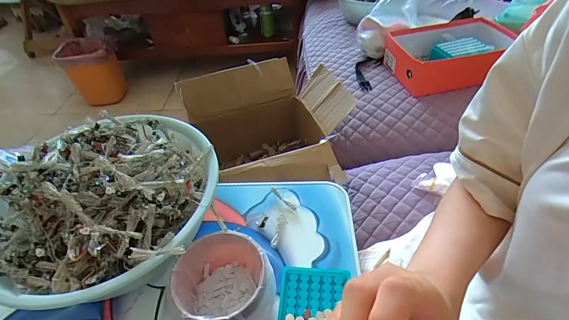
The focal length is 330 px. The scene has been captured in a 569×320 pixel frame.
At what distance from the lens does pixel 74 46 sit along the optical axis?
1.606 m

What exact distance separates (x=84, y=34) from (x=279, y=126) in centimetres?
147.7

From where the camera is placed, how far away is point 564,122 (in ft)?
0.770

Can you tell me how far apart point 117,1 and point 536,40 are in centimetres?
175.2

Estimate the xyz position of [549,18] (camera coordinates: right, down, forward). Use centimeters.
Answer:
(20.2, -10.7, 24.7)

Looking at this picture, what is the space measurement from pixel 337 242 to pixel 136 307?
30.3 cm

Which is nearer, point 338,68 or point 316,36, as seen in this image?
point 338,68

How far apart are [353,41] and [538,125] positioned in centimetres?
86.9

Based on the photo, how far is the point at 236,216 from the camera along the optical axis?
0.554 m

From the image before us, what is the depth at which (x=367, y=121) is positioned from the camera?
795 millimetres

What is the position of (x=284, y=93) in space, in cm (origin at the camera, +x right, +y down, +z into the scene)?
(0.1, -15.9, 78.0)

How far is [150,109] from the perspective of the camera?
66.14 inches

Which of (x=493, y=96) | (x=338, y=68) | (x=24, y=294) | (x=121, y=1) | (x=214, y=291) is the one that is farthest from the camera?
(x=121, y=1)

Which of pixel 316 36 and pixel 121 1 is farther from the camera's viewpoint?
pixel 121 1

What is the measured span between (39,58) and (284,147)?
2.116 m

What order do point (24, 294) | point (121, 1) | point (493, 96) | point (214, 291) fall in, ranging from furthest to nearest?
point (121, 1)
point (214, 291)
point (24, 294)
point (493, 96)

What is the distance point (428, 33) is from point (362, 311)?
35.50 inches

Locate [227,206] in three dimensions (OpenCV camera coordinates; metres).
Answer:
(-0.098, 0.080, 0.560)

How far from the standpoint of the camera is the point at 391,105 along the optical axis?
2.663ft

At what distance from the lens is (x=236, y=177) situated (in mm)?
618

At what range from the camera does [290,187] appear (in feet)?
1.925

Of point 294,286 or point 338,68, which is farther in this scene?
point 338,68

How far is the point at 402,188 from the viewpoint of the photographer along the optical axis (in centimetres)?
65.3
